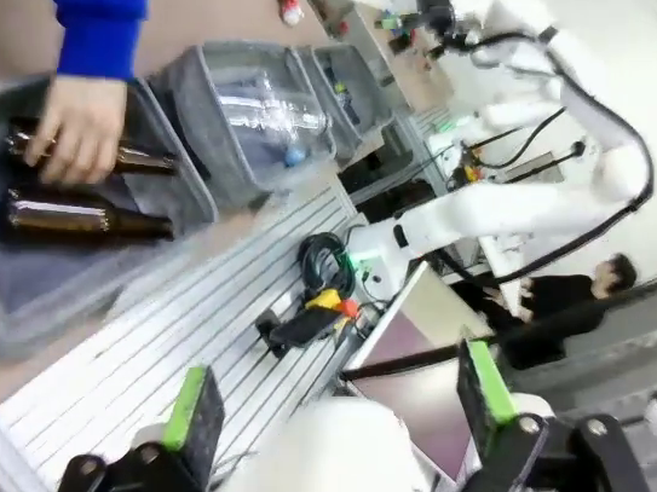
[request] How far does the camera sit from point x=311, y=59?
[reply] 81.0 centimeters
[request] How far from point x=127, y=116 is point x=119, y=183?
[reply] 8.3 centimeters
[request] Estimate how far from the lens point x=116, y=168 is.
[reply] 41.4 centimeters
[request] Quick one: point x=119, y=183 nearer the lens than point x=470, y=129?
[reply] yes
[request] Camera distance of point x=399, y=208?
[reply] 266.1 centimeters
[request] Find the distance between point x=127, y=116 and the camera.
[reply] 47.8 centimeters
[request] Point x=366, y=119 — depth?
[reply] 108.7 centimeters
